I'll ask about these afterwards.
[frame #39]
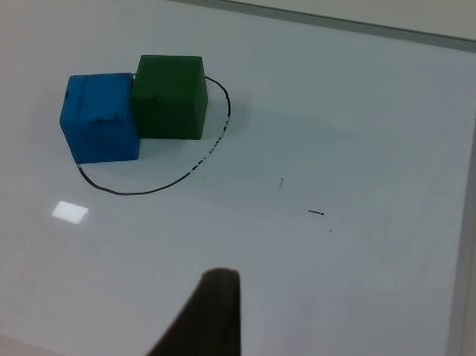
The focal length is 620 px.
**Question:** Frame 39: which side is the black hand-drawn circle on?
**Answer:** Left

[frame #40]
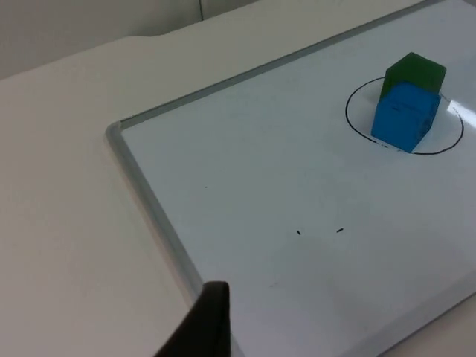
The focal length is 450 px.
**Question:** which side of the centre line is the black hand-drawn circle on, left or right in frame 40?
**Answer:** Right

